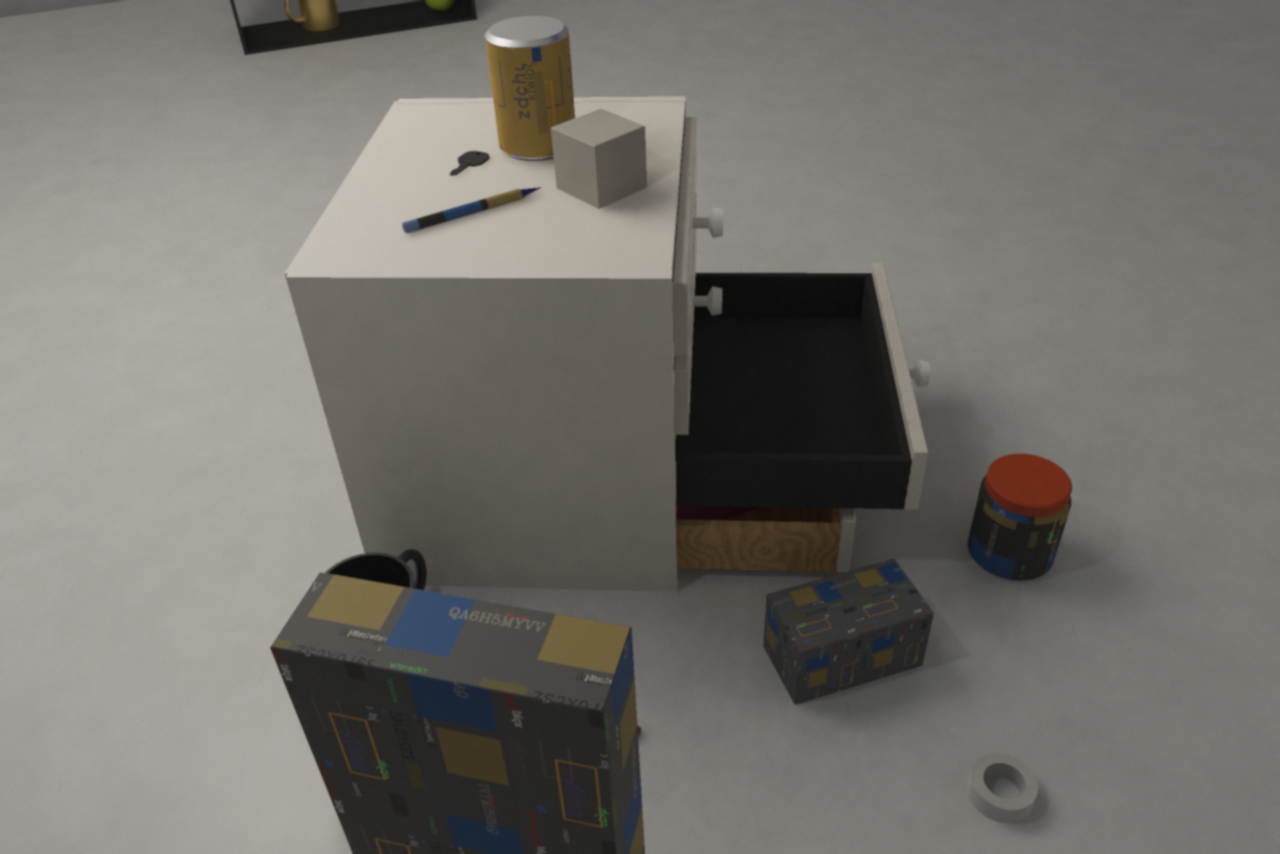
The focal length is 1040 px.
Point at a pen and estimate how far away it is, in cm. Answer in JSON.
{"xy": [466, 209], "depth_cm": 87.0}
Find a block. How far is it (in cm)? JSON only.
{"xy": [600, 157], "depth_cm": 85.2}
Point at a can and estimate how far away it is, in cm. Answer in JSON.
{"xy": [530, 83], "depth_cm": 90.7}
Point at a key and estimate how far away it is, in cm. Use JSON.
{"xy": [470, 161], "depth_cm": 95.4}
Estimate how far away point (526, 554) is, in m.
0.985
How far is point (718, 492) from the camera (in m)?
0.946
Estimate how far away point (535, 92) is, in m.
0.913
